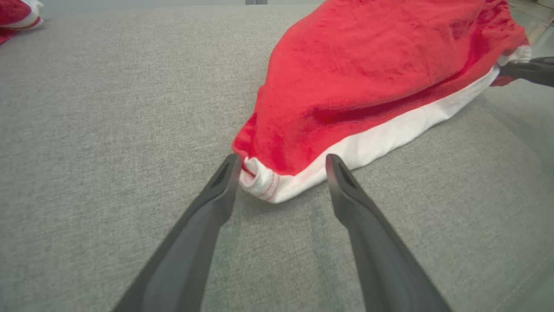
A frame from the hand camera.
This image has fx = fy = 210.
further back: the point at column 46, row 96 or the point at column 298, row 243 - the point at column 46, row 96
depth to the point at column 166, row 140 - 0.141 m
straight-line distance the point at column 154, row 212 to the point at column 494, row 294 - 0.192 m
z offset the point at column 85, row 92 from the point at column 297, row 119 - 0.025 m
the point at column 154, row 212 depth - 0.111 m
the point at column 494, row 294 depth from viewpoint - 0.108 m
